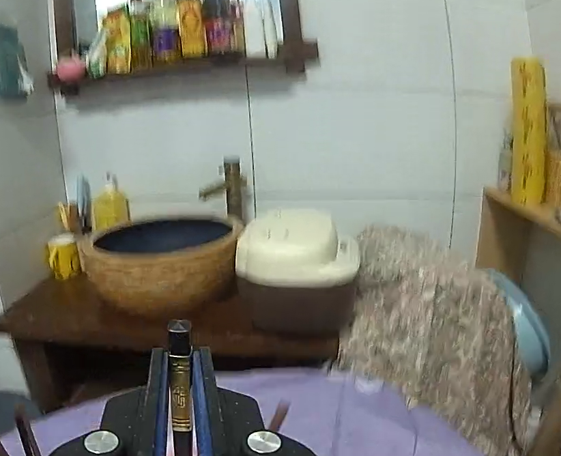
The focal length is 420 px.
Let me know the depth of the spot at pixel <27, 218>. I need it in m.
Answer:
0.984 metres.
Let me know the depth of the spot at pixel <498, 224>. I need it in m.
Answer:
1.172 metres.
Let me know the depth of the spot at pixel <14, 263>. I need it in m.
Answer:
0.915 metres.
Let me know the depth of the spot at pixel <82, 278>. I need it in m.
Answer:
1.060 metres.
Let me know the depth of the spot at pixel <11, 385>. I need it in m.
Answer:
0.925 metres.
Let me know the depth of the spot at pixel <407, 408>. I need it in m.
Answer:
0.545 metres.
